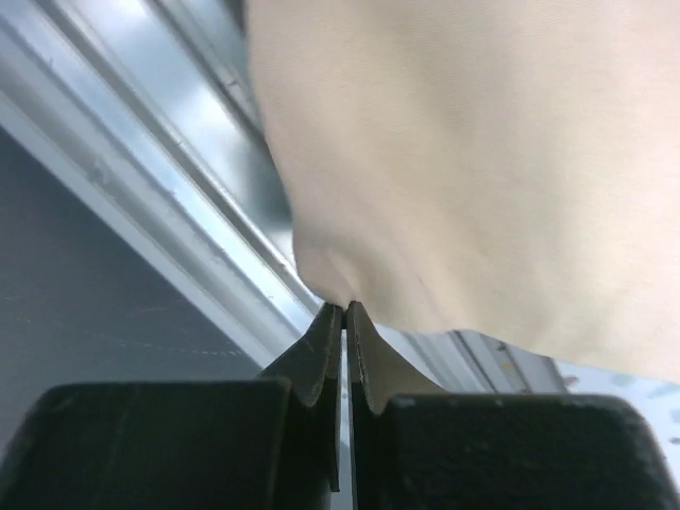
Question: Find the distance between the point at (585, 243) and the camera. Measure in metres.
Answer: About 0.179 m

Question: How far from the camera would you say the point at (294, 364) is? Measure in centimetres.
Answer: About 8.8 cm

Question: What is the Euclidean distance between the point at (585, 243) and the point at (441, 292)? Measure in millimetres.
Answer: About 65 mm

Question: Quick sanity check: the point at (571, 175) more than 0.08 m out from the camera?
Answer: Yes

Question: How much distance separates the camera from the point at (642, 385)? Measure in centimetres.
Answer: About 23.6 cm

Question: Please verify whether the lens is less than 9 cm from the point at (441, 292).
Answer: No

